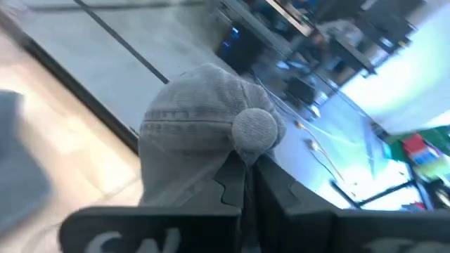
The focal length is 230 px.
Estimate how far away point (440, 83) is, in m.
3.290
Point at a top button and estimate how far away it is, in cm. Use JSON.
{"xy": [254, 130], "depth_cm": 9.4}
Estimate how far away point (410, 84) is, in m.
3.433
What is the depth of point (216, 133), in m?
0.105
